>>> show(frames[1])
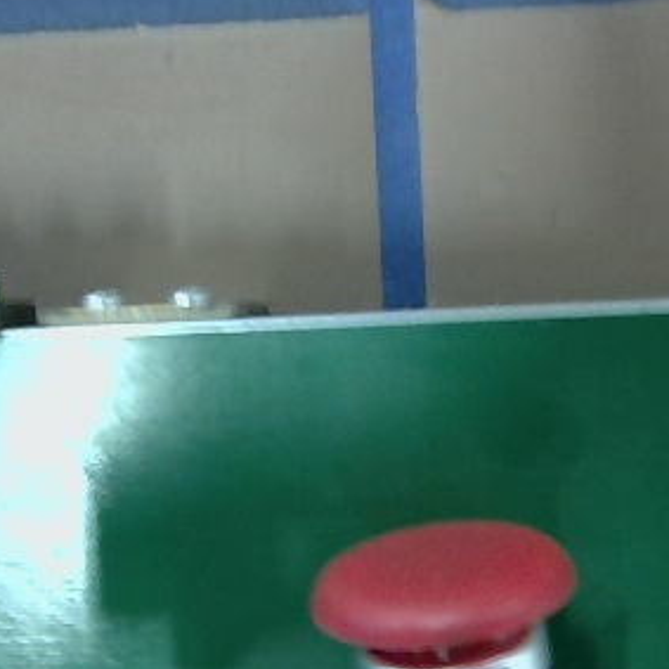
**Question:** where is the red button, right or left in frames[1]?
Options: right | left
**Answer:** right

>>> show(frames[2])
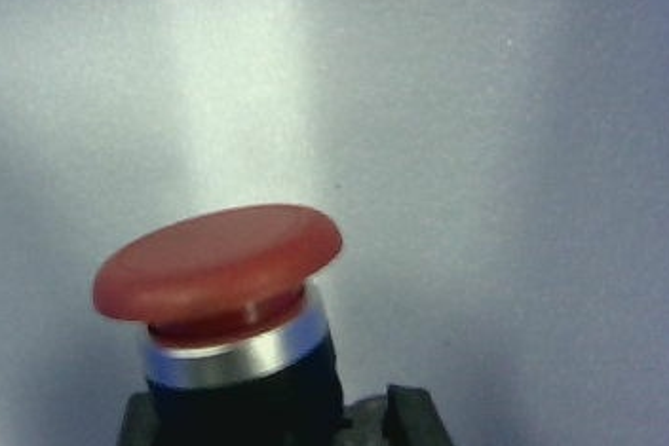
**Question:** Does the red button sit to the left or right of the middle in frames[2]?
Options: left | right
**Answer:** left

